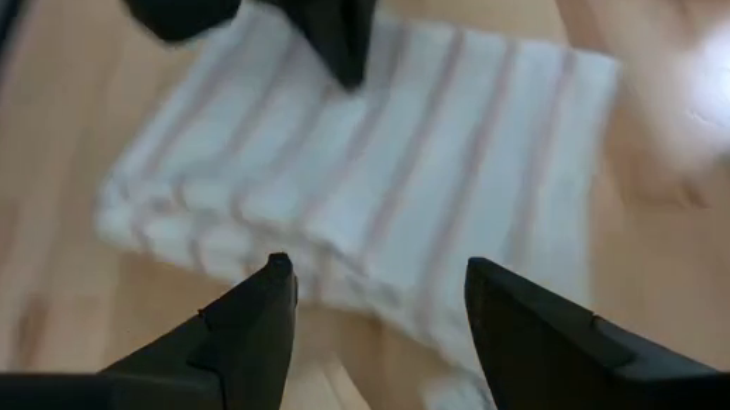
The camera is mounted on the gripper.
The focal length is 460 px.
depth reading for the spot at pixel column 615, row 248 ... 9.8 inches
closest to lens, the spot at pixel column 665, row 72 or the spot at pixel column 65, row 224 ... The spot at pixel column 65, row 224
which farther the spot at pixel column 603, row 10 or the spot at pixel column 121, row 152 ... The spot at pixel column 603, row 10
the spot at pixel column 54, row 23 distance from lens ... 12.6 inches
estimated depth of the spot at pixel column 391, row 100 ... 11.4 inches
